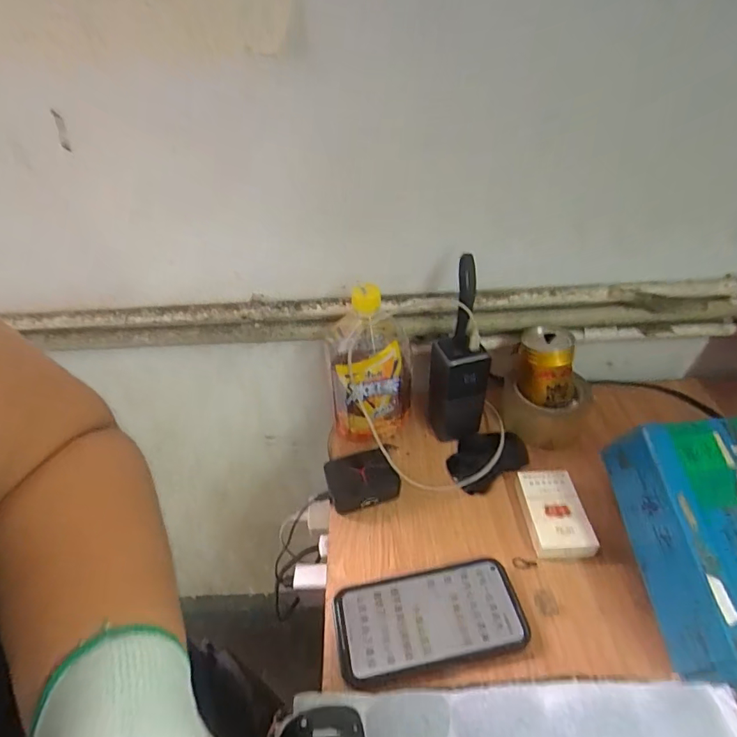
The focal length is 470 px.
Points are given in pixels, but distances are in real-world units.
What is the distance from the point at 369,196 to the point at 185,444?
0.479m

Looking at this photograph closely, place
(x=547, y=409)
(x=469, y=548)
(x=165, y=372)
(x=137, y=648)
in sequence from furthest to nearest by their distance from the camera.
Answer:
(x=165, y=372), (x=547, y=409), (x=469, y=548), (x=137, y=648)

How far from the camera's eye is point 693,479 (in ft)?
1.262

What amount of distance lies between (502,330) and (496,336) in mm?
11

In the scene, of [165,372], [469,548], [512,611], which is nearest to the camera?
[512,611]

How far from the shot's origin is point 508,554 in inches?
18.68

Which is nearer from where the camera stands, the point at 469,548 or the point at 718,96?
the point at 718,96

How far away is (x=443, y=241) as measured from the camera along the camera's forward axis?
519 millimetres

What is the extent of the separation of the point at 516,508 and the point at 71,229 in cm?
56.8

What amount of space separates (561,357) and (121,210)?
1.673ft

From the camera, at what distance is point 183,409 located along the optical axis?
0.692 m

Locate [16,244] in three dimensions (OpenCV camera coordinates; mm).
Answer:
(-386, -136, 514)

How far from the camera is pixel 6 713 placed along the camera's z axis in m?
0.205

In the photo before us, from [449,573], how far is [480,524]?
0.249 ft

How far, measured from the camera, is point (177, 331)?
57.0 cm

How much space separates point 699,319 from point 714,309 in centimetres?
2.0

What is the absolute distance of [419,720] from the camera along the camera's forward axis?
30.2cm

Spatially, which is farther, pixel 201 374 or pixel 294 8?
pixel 201 374

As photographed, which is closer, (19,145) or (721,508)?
(721,508)

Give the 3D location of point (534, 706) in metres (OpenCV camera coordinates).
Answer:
(0.105, 0.214, 0.297)

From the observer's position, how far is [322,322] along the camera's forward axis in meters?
0.566

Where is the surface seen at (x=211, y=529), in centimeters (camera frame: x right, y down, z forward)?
(-26.9, 27.6, 80.0)

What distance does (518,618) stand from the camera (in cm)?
41.6
